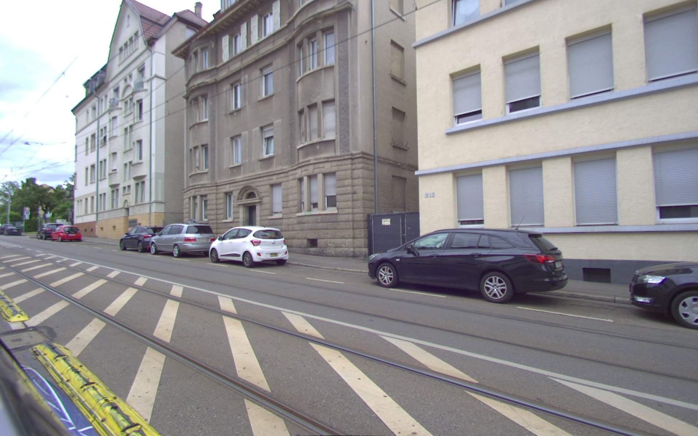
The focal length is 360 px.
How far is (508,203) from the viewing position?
10.9 m

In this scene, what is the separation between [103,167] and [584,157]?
4085 centimetres

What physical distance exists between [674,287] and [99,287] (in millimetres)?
11002

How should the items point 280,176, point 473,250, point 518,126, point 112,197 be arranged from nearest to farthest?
1. point 473,250
2. point 518,126
3. point 280,176
4. point 112,197

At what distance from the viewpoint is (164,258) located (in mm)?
15414

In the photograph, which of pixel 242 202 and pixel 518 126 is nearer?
pixel 518 126

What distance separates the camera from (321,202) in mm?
16078

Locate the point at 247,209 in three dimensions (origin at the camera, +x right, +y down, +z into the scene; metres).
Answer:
(-5.57, -0.41, 21.01)

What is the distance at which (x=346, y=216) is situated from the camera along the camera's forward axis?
50.6 feet

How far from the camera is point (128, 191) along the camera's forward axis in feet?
102

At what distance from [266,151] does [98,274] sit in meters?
11.3

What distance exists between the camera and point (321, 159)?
16060 mm

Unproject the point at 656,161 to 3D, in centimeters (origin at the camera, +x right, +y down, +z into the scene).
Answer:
(760, -130, 883)

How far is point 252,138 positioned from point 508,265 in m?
16.6

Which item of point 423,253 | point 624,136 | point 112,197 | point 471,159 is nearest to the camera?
point 423,253

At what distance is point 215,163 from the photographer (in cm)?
2286

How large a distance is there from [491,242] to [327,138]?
403 inches

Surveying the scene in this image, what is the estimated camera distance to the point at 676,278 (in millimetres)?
5653

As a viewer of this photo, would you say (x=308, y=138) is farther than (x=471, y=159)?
Yes

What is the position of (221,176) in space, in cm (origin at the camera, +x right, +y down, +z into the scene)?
(-747, -242, 2231)

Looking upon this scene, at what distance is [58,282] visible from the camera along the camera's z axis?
904 cm

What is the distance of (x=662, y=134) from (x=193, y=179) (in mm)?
23091

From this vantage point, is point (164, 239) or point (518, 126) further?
point (164, 239)
